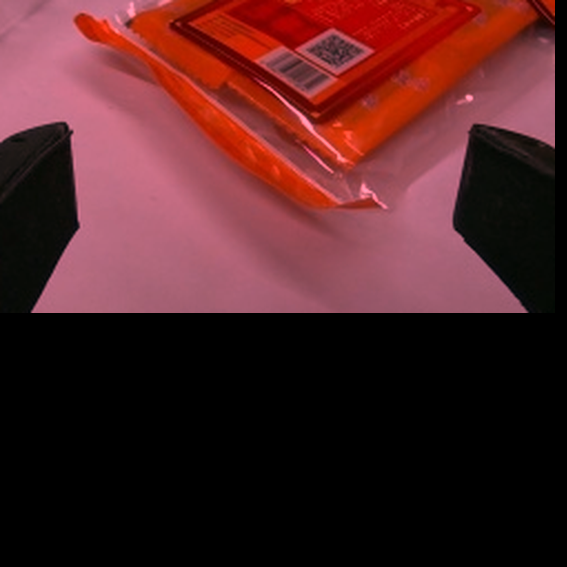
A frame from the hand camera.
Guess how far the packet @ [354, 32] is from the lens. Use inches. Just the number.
8.8

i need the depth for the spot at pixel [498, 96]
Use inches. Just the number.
9.0

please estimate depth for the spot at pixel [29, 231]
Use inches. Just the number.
3.0

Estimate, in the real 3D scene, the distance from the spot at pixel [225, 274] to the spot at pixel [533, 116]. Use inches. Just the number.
5.9

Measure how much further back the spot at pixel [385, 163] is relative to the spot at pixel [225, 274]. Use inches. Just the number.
1.1

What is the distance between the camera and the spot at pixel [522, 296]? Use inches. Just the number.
3.5

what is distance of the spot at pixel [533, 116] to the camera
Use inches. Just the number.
8.7

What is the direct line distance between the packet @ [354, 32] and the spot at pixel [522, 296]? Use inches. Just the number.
6.2

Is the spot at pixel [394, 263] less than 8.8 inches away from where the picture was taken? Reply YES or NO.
YES

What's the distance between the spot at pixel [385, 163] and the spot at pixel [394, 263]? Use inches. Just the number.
1.7

